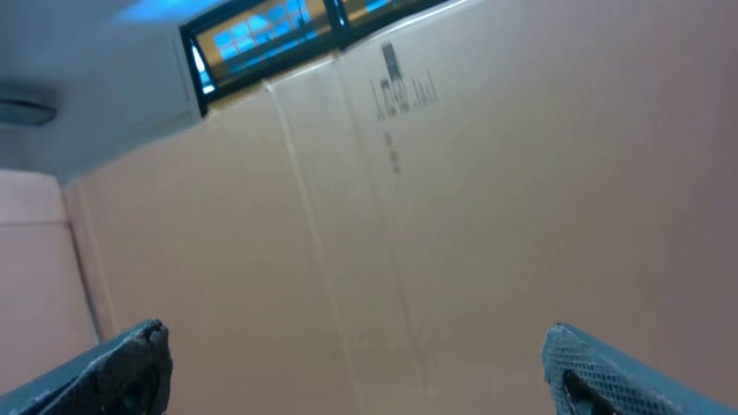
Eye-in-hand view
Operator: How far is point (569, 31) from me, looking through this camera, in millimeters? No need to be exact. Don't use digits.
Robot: five hundred forty-eight millimetres
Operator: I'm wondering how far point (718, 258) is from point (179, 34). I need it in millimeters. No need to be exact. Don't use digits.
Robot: two thousand three hundred sixty-four millimetres
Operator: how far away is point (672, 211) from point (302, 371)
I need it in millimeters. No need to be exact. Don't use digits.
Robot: six hundred ninety-seven millimetres
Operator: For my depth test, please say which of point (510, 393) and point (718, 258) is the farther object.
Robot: point (510, 393)
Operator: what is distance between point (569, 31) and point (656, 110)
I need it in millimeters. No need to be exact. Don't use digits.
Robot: one hundred sixty-seven millimetres
